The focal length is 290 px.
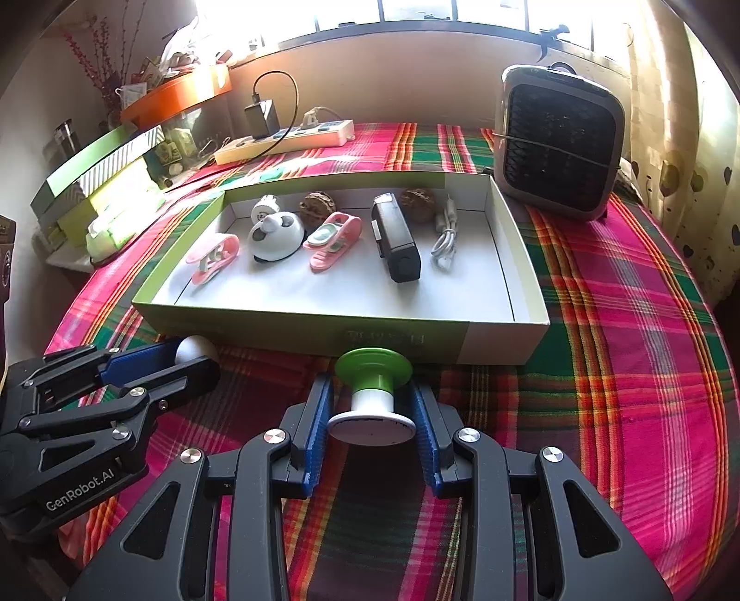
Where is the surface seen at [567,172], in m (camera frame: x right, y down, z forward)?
(0.165, -0.114, 0.172)

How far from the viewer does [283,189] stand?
22.7cm

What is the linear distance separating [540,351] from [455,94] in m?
0.518

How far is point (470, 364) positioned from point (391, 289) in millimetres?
66

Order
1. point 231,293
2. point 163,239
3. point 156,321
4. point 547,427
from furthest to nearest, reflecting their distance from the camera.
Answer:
1. point 163,239
2. point 231,293
3. point 156,321
4. point 547,427

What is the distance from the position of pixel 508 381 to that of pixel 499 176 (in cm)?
19.0

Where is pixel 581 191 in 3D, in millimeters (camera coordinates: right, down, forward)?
(180, -100, 174)

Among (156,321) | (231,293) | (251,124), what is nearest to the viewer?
(156,321)

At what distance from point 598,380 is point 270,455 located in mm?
160

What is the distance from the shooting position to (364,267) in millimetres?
186

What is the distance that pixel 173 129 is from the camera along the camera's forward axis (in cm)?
40.3

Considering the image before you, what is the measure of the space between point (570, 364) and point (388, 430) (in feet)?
0.353

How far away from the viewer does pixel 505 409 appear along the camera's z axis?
11.7 cm

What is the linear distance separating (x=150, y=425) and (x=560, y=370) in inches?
7.62

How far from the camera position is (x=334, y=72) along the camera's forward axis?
1.407 feet

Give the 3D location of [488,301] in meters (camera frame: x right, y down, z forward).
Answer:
(0.070, -0.005, 0.157)

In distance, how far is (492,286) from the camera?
164 millimetres

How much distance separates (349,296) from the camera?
0.172 metres

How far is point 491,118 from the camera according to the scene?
0.421 m

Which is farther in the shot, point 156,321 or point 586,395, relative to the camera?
point 156,321

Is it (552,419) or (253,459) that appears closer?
(253,459)

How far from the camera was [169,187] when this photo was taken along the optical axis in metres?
0.418

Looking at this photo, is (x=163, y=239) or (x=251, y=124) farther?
(x=251, y=124)
